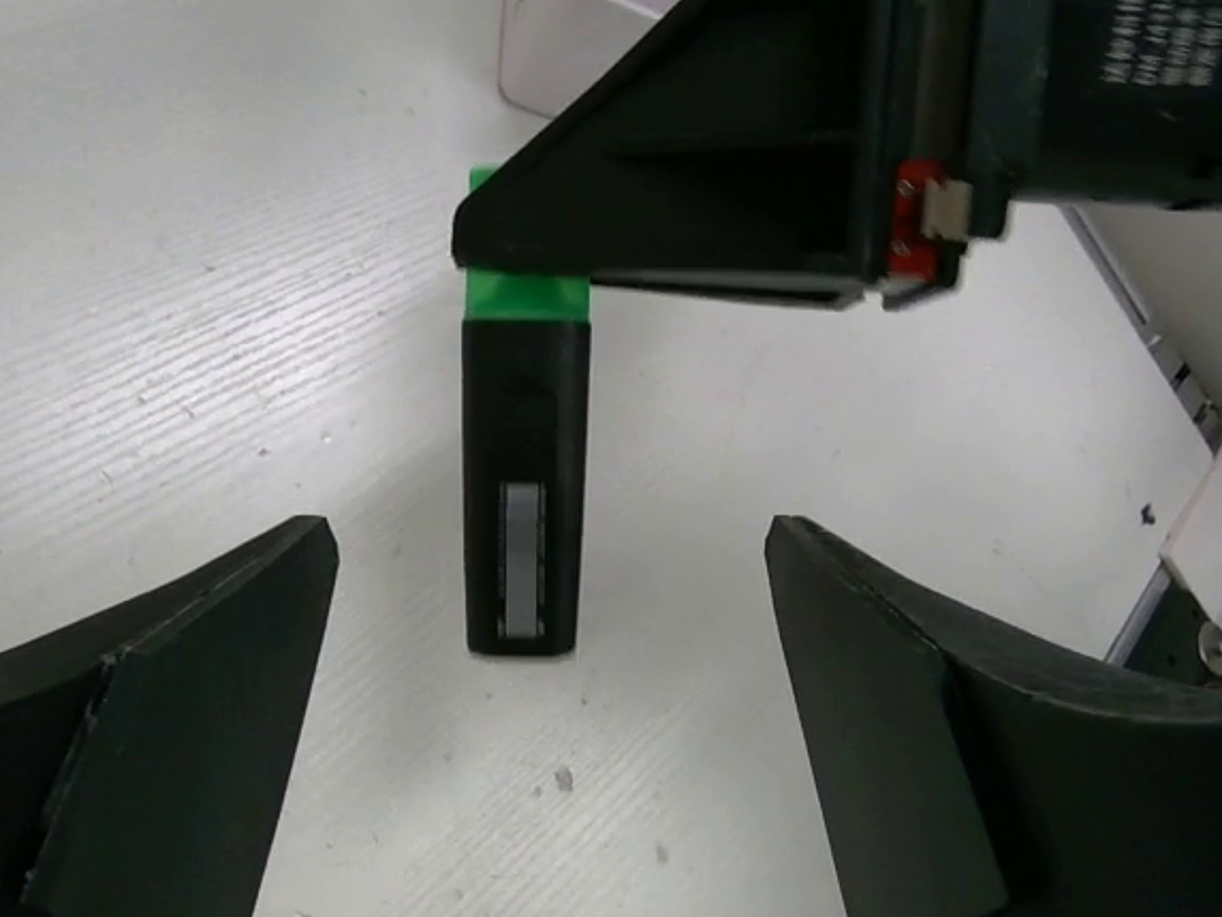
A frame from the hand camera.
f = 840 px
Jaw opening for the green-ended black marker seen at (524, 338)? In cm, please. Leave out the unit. 2.4
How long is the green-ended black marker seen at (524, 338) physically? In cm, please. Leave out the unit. 7.8
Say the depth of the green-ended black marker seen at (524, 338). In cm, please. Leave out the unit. 16.6
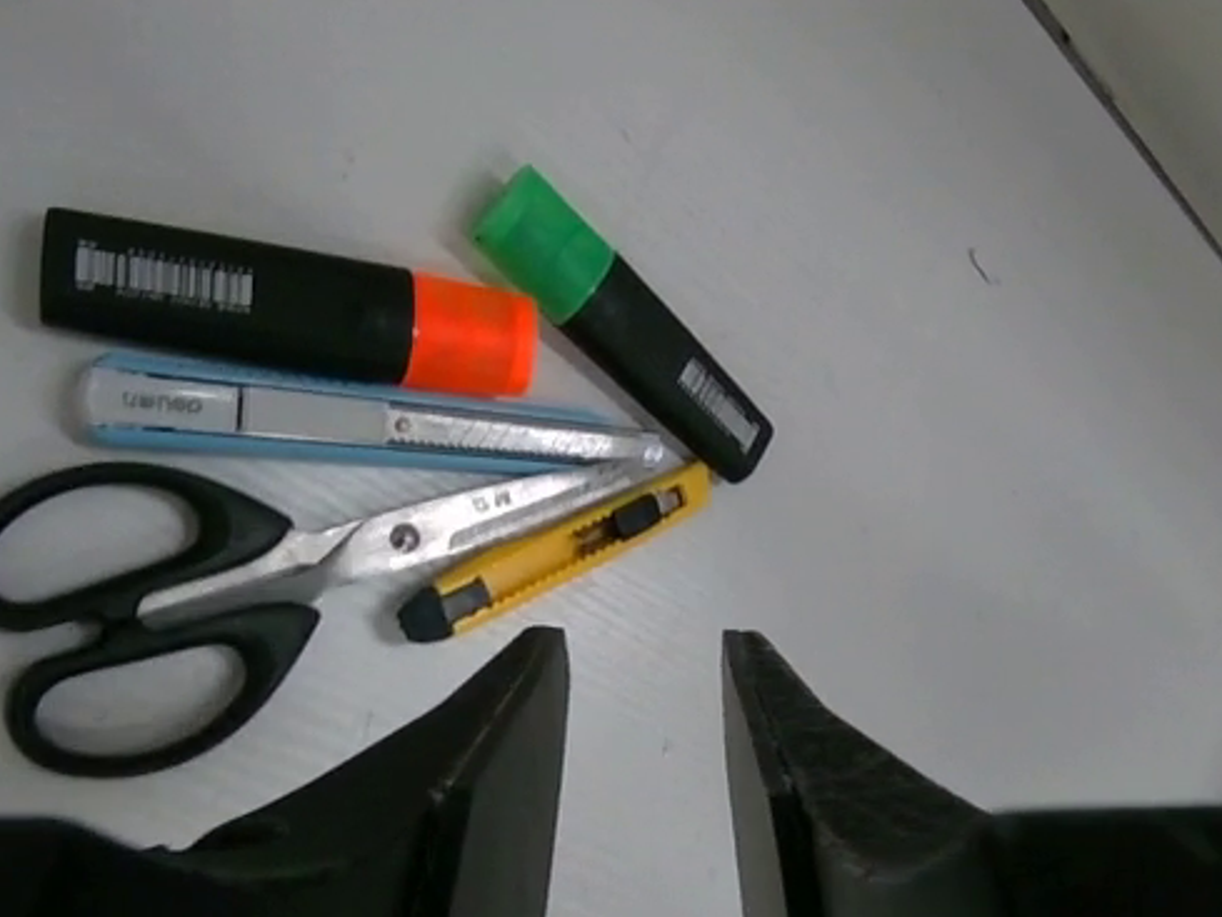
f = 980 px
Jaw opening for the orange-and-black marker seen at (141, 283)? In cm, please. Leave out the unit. 2.6
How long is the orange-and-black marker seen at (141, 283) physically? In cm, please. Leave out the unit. 10.4
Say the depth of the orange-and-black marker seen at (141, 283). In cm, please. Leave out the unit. 19.6
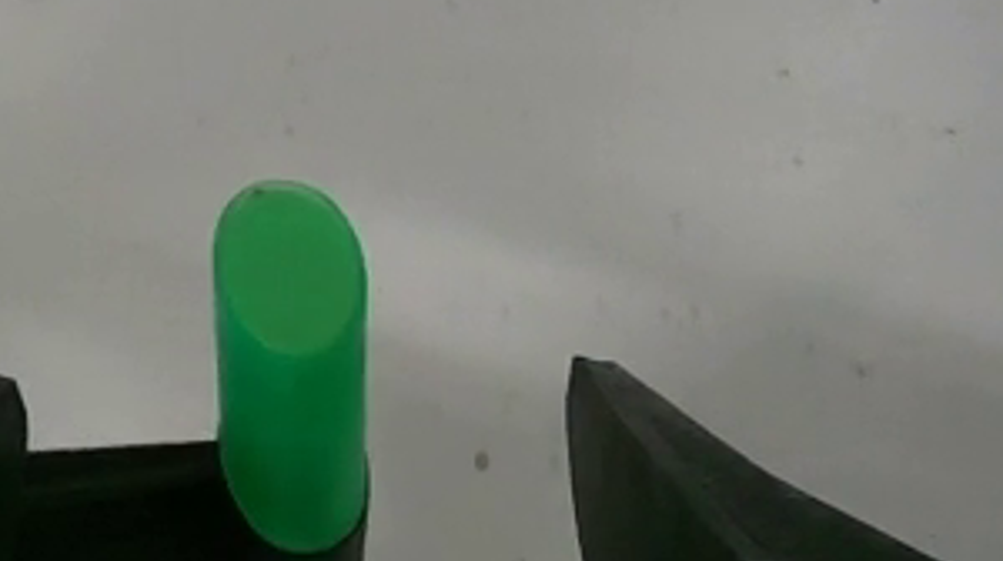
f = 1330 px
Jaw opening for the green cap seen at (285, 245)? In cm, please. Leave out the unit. 1.5
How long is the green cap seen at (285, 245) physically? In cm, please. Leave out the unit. 4.1
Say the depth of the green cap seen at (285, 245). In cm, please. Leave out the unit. 13.6
